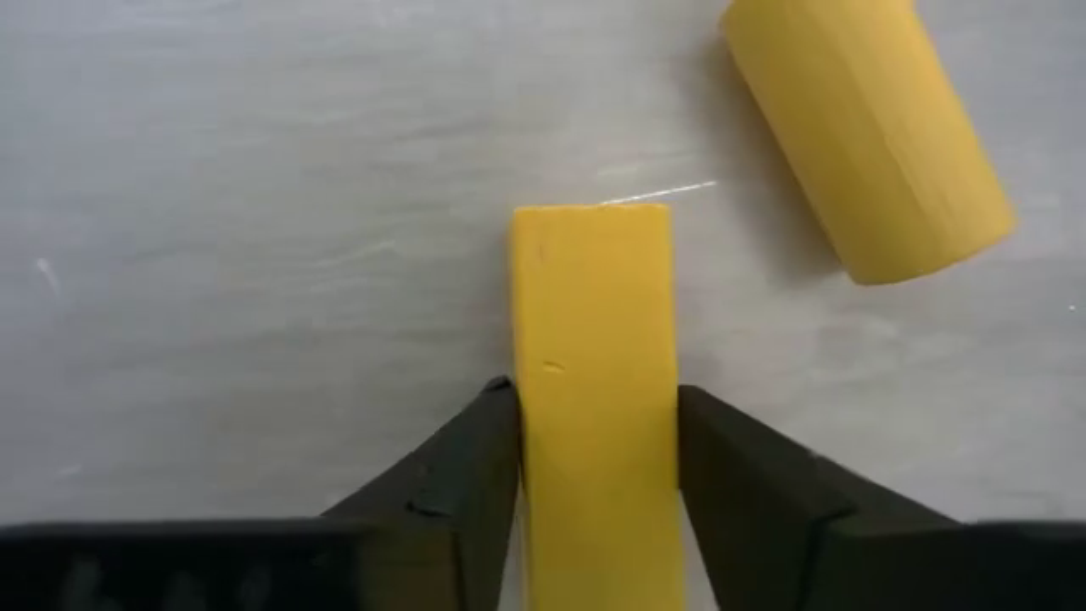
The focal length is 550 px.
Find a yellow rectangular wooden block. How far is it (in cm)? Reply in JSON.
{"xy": [594, 306], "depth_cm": 9.7}
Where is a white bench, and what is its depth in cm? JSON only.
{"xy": [257, 204], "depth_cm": 9.9}
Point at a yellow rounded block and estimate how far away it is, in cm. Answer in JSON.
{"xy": [866, 136], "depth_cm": 9.4}
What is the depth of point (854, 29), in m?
0.091
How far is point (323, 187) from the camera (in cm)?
10.0
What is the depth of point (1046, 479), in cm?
12.3
